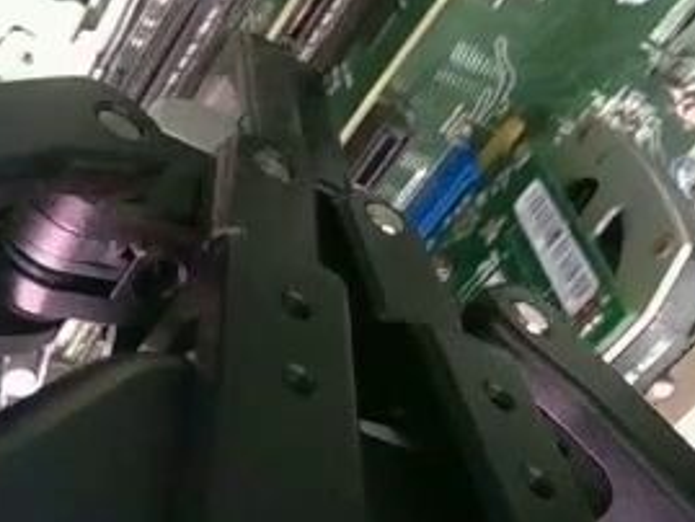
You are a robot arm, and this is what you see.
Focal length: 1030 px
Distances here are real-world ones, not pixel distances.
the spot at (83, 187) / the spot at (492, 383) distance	0.047 m
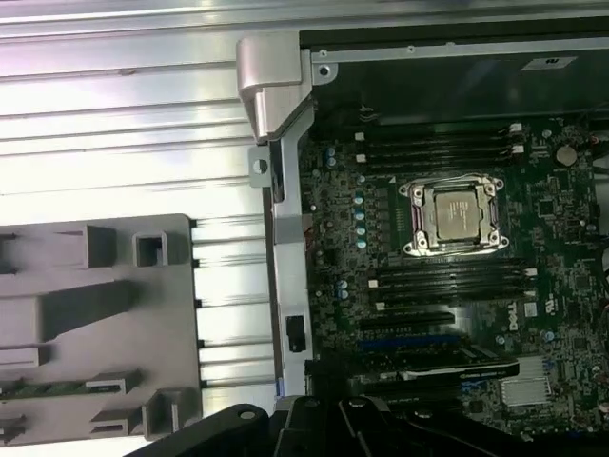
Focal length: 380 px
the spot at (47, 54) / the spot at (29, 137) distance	0.086 m
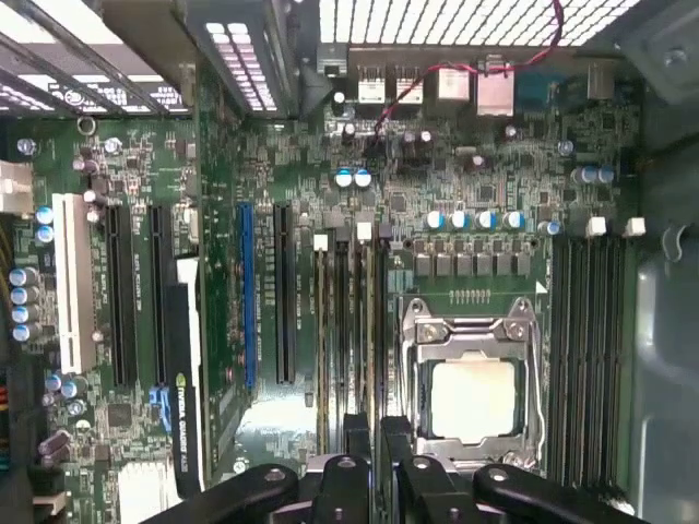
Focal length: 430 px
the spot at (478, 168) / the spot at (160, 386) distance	0.193 m
